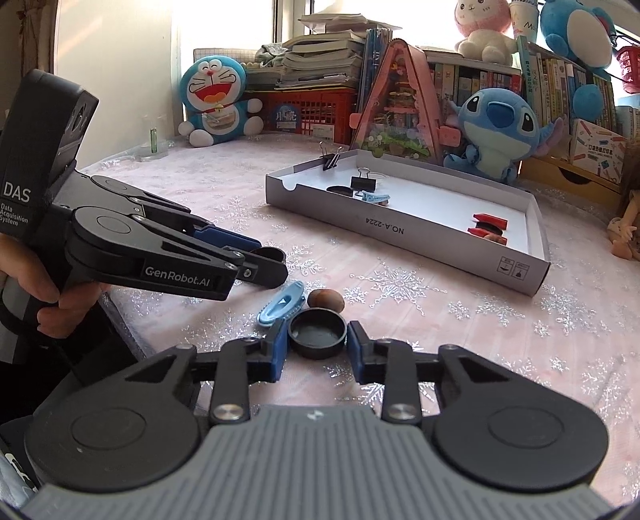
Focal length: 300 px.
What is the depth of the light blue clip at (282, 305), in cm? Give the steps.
True span ≈ 3.6 cm
Edges: (258, 323), (304, 290)
Span in the image = √((304 - 258)² + (323 - 290)²) = 57 px
Depth = focal length × true span / span in the image = 300 × 3.6 / 57 = 18.9 cm
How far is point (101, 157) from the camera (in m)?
0.54
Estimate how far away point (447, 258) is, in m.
0.24
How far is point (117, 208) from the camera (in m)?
0.14
